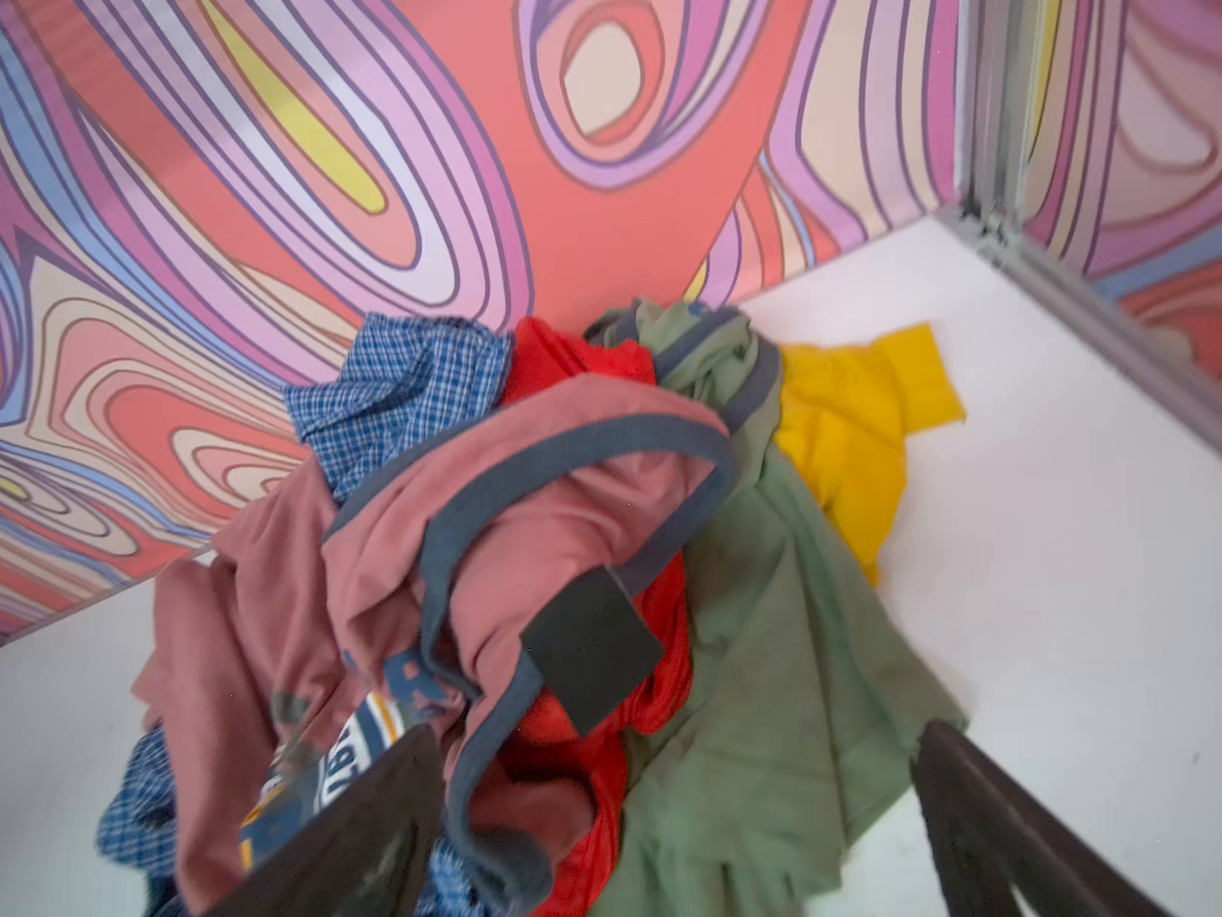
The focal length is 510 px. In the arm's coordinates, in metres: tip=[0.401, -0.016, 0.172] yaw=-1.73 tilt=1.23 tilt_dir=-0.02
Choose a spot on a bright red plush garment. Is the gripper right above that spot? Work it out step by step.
Bright red plush garment: pixel (544, 753)
Where the gripper would land: (808, 849)
Gap right in the picture ≈ -0.099 m
Gap up in the picture ≈ 0.033 m
Picture right, in the arm's axes = (cos(yaw), sin(yaw)) = (cos(-1.73), sin(-1.73)) = (-0.159, -0.987)
Picture up, in the arm's axes = (-sin(yaw), cos(yaw)) = (0.987, -0.159)
Move = gap right × picture right + gap up × picture up = -0.099 × (-0.159, -0.987) + 0.033 × (0.987, -0.159) = (0.048, 0.092) m
Target = tip + move = (0.401, -0.016) + (0.048, 0.092) = (0.449, 0.076) m
Distance to move = √(0.048² + 0.092²) = 0.104 m
Lined up (within 0.02 m)? 0.104 ≥ 0.02, so no
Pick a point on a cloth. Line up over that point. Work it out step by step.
Cloth: pixel (422, 374)
Where the gripper would land: (808, 849)
Gap right in the picture ≈ -0.131 m
Gap up in the picture ≈ 0.169 m
Picture right, in the arm's axes = (cos(yaw), sin(yaw)) = (cos(-1.73), sin(-1.73)) = (-0.159, -0.987)
Picture up, in the arm's axes = (-sin(yaw), cos(yaw)) = (0.987, -0.159)
Move = gap right × picture right + gap up × picture up = -0.131 × (-0.159, -0.987) + 0.169 × (0.987, -0.159) = (0.188, 0.102) m
Target = tip + move = (0.401, -0.016) + (0.188, 0.102) = (0.589, 0.086) m
Distance to move = √(0.188² + 0.102²) = 0.214 m
Already lined up (within 0.02 m)? 0.214 ≥ 0.02, so no
